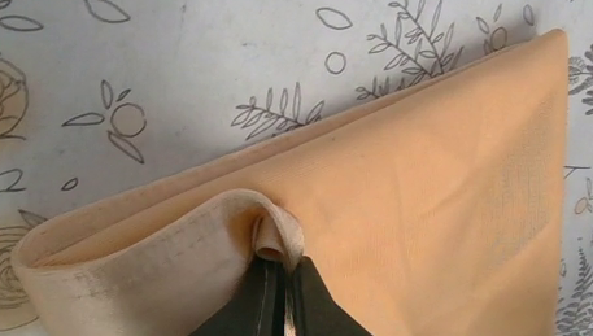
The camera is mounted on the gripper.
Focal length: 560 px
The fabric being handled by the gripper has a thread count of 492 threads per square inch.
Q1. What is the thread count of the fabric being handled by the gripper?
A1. 492 threads per square inch

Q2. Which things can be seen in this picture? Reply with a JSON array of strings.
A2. ["folded cloth", "surface with a leaf and flower line pattern", "dark gripper fingers"]

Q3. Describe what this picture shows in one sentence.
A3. Dark gripper fingers are at a fold of a peach-orange cloth lying on a pale surface printed with outlined leaves and flowers.

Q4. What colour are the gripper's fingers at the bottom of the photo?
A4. Black or very dark grey

Q5. If I'm looking through this camera, how far away is the spot at pixel (539, 305) (mm)? Roughly is fine. Digits only.
A5. 240

